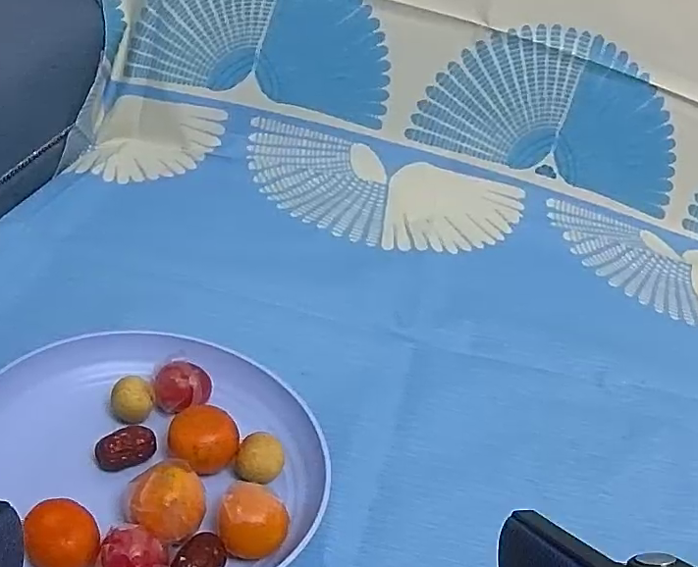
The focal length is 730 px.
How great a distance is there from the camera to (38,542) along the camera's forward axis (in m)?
0.30

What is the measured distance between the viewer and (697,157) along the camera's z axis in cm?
68.7

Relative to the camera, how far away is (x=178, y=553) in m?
0.31

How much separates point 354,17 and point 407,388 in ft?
1.28

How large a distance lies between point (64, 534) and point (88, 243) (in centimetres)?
30.1

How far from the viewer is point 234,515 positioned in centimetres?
32.8

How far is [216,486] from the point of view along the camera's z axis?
36.6cm

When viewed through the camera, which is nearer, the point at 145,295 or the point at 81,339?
the point at 81,339

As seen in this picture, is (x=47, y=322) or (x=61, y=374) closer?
(x=61, y=374)

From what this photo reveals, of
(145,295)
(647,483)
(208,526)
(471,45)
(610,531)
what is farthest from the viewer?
(471,45)

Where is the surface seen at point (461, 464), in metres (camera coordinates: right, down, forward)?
(0.068, 0.106, 0.424)

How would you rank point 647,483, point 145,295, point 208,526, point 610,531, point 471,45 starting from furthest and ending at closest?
point 471,45, point 145,295, point 647,483, point 610,531, point 208,526

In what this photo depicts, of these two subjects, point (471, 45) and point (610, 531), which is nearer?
point (610, 531)

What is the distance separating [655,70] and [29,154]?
0.59 m

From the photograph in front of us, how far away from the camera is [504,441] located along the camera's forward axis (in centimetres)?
44.4

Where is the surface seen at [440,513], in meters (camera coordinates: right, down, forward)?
(0.052, 0.125, 0.388)

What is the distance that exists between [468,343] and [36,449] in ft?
0.99

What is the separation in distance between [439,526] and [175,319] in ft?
0.75

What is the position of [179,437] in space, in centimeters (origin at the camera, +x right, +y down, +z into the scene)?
(-8.7, 7.9, 36.7)

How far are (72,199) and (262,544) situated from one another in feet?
1.28

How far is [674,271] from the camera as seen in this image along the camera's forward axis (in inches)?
25.95

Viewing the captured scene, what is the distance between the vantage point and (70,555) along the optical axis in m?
0.30

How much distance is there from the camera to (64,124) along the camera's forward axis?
2.115 feet
